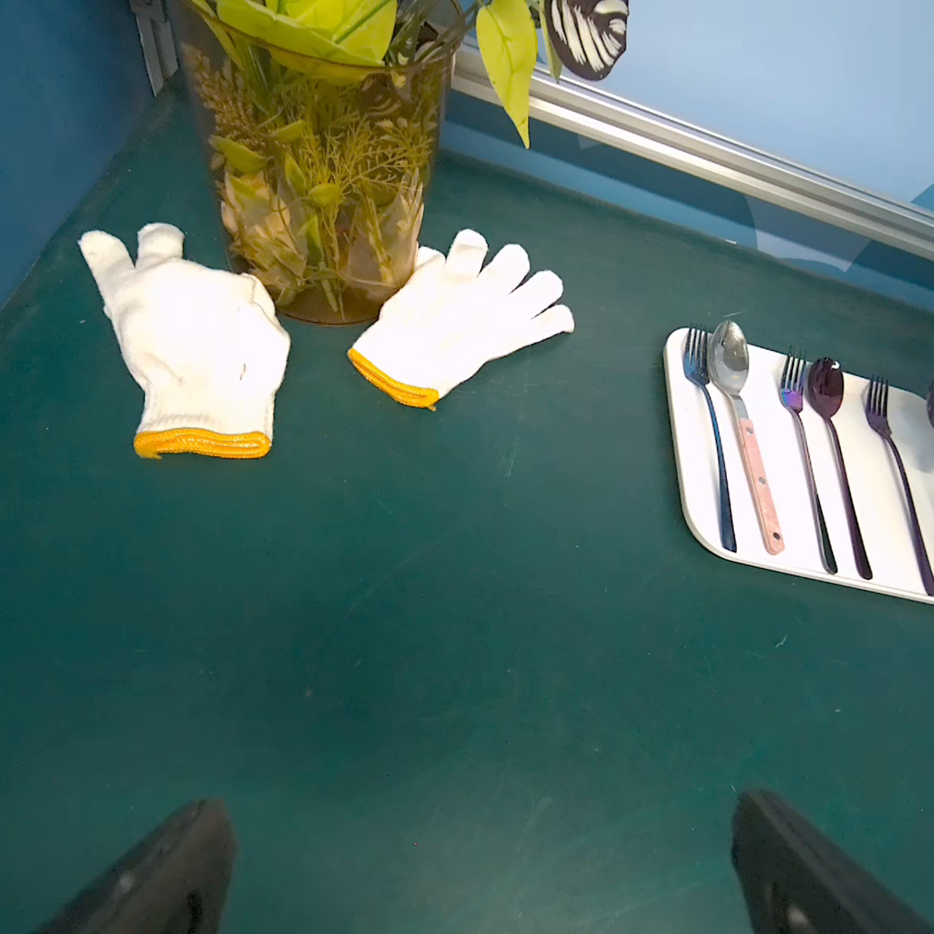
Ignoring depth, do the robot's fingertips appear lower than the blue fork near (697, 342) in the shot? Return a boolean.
True
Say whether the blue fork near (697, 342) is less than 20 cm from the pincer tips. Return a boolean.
False
